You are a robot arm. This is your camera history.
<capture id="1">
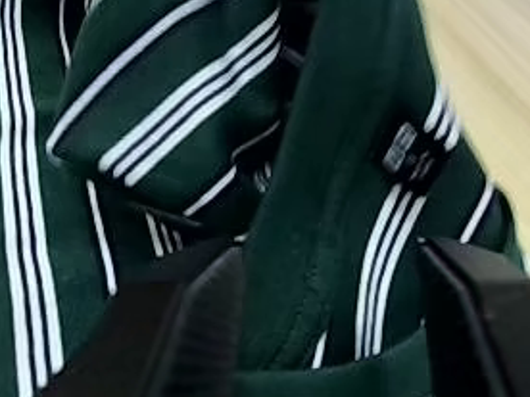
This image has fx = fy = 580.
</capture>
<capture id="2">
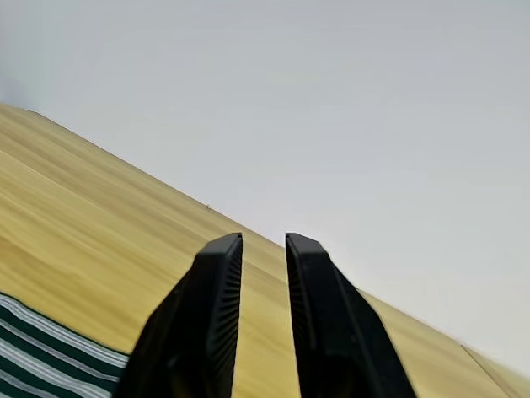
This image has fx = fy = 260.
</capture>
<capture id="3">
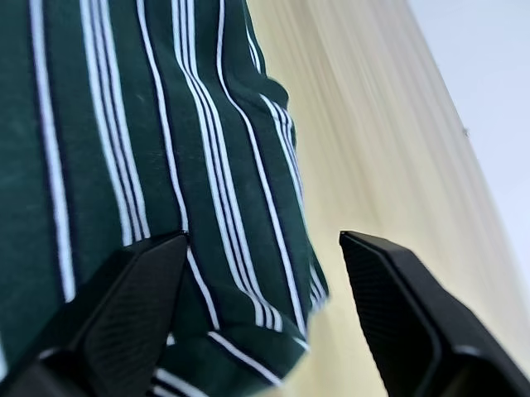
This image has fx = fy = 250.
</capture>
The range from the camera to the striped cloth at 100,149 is 8 cm.
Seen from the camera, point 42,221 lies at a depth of 7 cm.
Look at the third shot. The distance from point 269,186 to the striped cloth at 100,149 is 7 cm.
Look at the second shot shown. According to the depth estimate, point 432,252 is 70 cm from the camera.
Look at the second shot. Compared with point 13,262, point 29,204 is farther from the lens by 12 cm.
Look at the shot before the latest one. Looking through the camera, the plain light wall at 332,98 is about 70 cm away.
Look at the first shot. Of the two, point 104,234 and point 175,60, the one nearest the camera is point 175,60.
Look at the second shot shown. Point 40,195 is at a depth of 44 cm.
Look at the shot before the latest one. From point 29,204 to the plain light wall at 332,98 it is 69 cm.
